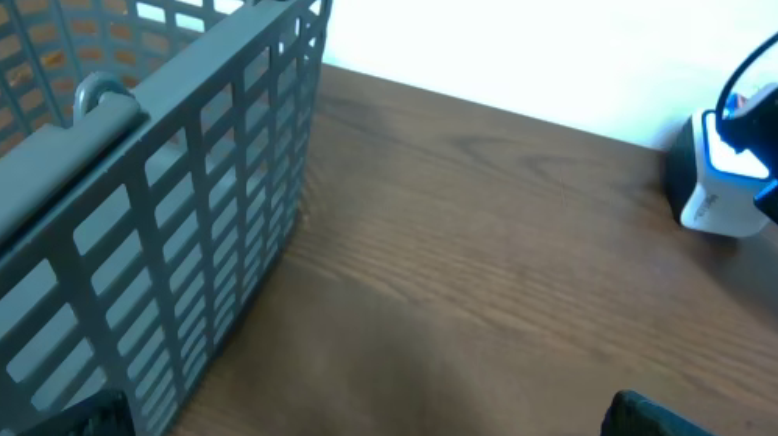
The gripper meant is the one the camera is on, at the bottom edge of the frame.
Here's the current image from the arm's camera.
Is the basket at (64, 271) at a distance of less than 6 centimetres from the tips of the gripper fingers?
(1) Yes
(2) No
2
